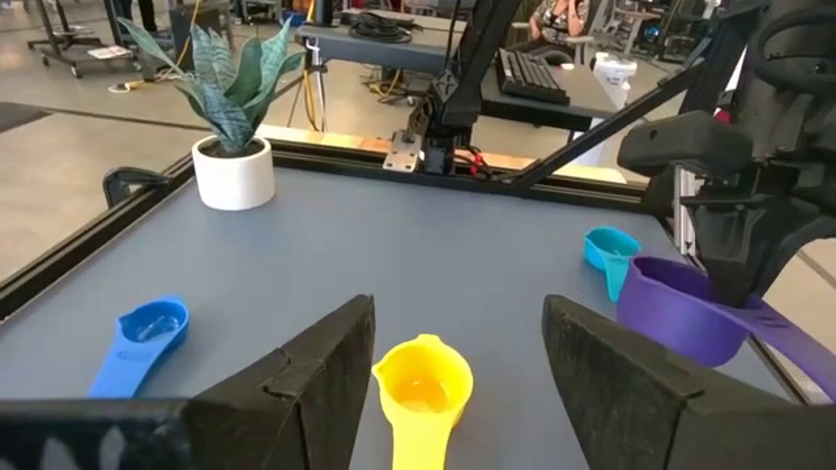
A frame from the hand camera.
the yellow cup at [421, 380] lateral position vs fingertips = 0.4 inches to the left
the yellow cup at [421, 380] height off gripper centerline, wrist view = 6.8 inches down
the yellow cup at [421, 380] distance along gripper axis = 7.6 inches
